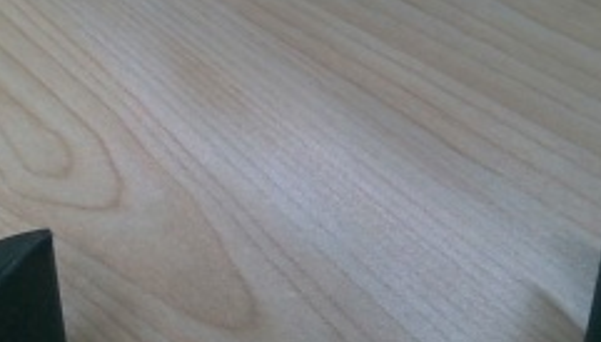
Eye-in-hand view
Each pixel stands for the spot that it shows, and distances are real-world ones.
(1) Please compute the straight-line distance between point (500, 43) and point (58, 61). Roughly is fine.
Solution: 0.10 metres
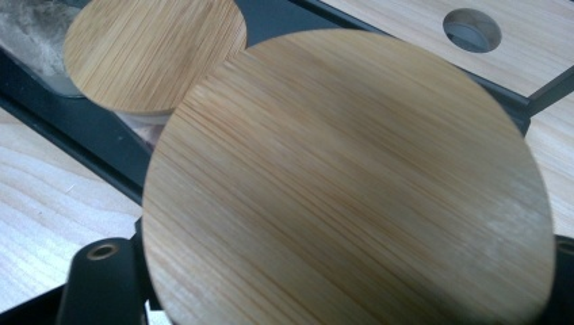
(2) Please compute the straight-line distance between point (50, 191) and point (62, 241). Roughly is fine.
Solution: 0.03 metres
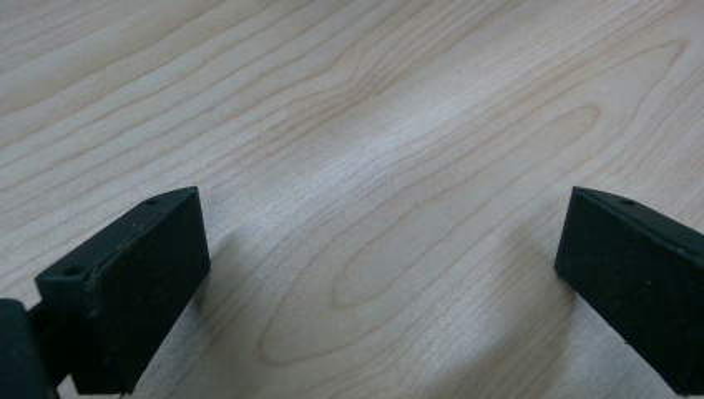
(3) Please compute the straight-line distance between point (113, 95) and point (396, 118). Roughly is fine.
Solution: 0.09 metres
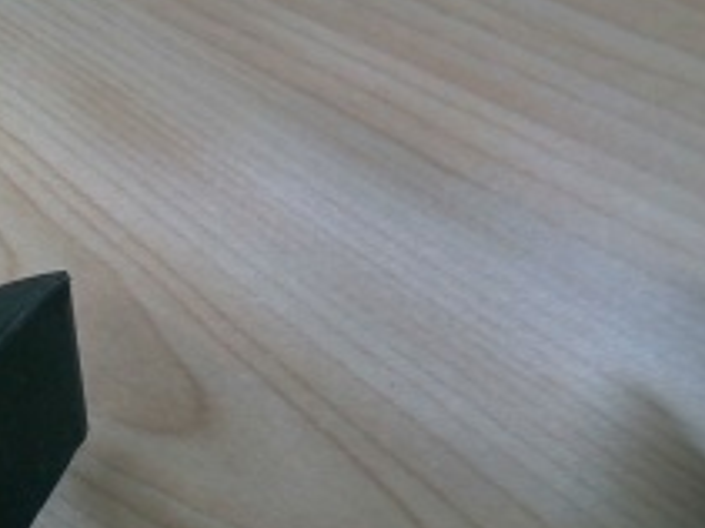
(4) Please compute the straight-line distance between point (295, 81) and point (593, 489). Roughly is fine.
Solution: 0.08 metres
